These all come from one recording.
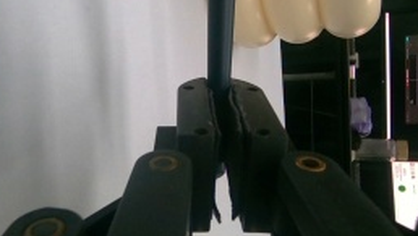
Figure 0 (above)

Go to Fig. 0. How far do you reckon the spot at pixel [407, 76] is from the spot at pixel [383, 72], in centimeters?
9.8 centimeters

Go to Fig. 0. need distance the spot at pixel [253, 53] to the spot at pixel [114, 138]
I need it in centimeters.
Estimated: 20.4 centimeters.

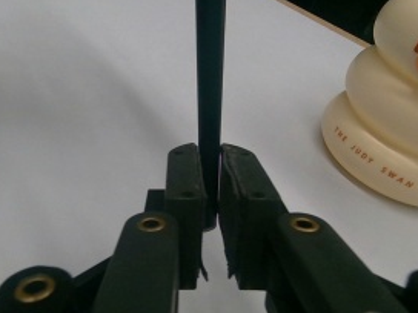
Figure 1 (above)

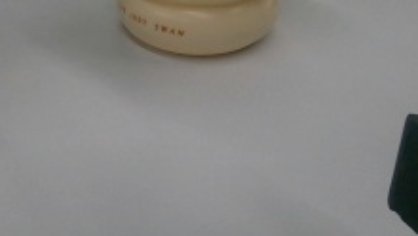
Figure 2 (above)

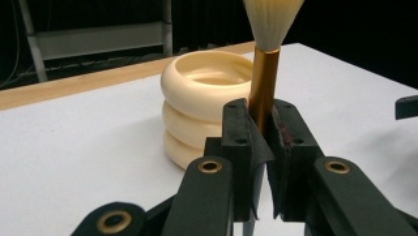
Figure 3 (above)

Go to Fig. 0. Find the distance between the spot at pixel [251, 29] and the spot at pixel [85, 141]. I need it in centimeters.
About 14.2 centimeters, straight-line.

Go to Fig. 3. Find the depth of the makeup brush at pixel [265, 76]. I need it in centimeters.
Approximately 9.3 centimeters.

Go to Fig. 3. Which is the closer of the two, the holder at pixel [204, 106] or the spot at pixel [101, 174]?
The holder at pixel [204, 106], I think.

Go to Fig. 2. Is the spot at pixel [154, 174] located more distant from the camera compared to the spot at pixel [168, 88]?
no

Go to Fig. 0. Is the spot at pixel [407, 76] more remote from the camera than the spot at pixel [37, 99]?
yes

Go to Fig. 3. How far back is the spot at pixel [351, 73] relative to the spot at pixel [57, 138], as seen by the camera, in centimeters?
The spot at pixel [351, 73] is 20.2 centimeters farther back.

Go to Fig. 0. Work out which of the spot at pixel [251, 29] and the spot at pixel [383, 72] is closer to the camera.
It looks like the spot at pixel [251, 29] is nearer.

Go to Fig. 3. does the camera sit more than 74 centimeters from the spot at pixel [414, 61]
yes

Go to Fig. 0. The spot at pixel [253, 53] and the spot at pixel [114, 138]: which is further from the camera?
It's the spot at pixel [253, 53].

